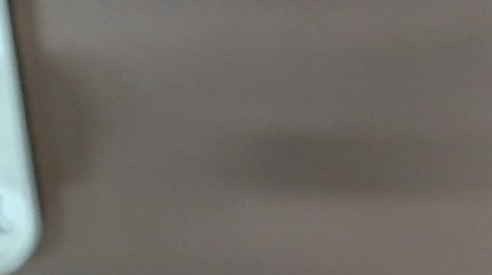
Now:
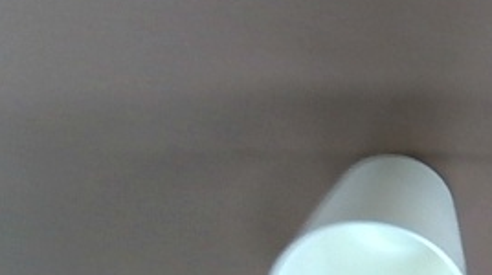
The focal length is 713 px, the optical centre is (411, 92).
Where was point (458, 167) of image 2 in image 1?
out of view
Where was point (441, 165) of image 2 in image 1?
out of view
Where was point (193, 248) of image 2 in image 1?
out of view
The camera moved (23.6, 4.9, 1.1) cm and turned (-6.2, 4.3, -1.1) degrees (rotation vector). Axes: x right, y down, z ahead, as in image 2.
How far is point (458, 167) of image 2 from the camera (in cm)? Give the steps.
Match in image 1: out of view, so can't triangulate
Depth ≈ 33.0 cm
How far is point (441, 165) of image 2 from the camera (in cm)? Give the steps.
Match in image 1: out of view, so can't triangulate
Depth ≈ 33.0 cm
